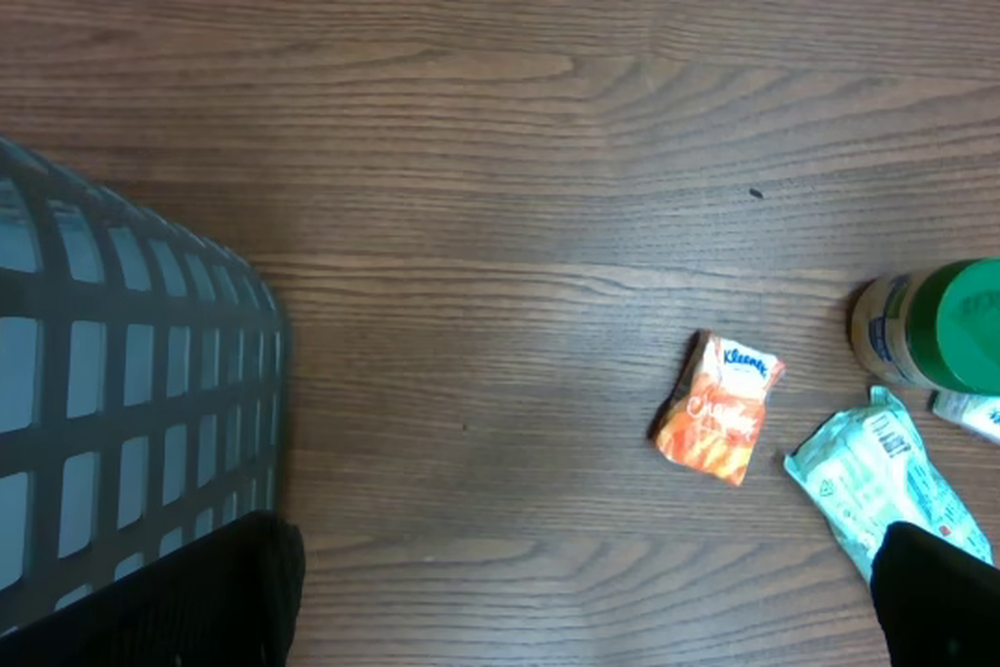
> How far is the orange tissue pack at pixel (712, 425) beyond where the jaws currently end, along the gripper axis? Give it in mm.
202
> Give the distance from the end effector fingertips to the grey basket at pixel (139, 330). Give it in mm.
177
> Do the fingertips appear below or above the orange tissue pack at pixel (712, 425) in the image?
below
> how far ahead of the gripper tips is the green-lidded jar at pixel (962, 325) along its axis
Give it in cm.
18.1
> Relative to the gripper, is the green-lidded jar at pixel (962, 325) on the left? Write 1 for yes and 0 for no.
0
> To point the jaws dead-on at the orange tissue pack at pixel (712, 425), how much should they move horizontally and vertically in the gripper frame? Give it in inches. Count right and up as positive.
+2.8, -4.6
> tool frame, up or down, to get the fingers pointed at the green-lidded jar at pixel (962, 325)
down
